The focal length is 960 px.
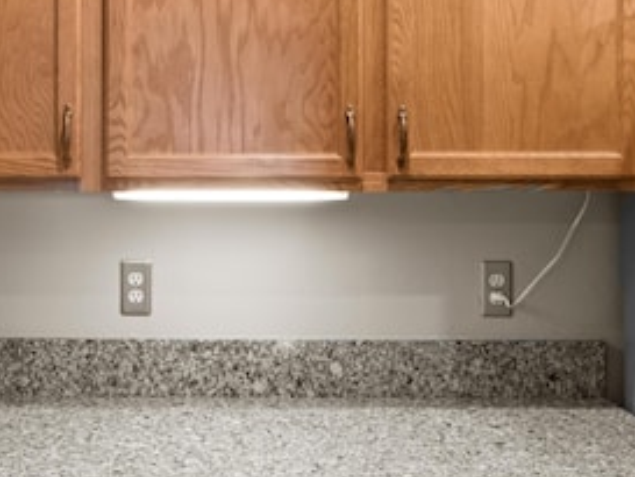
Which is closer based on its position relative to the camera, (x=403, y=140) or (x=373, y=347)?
(x=403, y=140)

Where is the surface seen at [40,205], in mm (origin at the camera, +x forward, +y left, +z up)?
(2106, 622, 73)

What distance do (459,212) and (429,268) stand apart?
14 cm

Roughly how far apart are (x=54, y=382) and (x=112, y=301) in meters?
0.22

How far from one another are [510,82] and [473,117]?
0.31 feet

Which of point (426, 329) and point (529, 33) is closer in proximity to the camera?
point (529, 33)

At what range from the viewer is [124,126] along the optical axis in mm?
1764

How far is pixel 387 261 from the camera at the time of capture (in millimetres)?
2163

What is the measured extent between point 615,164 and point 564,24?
0.91 feet

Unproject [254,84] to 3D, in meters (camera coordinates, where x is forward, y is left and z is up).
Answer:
(1.78, 0.12, 0.29)

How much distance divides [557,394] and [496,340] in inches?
6.8

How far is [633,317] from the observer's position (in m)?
2.08

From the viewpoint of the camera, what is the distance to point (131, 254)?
6.96ft

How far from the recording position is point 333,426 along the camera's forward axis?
6.24 ft

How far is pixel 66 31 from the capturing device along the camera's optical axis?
1736mm

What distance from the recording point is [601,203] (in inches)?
86.0

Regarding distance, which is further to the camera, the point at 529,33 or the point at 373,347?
the point at 373,347

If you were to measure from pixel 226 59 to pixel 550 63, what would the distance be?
1.98 ft

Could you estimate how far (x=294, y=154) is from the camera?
180cm

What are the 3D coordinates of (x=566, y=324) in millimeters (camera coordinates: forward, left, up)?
(2196, -553, -190)

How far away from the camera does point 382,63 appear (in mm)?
1800
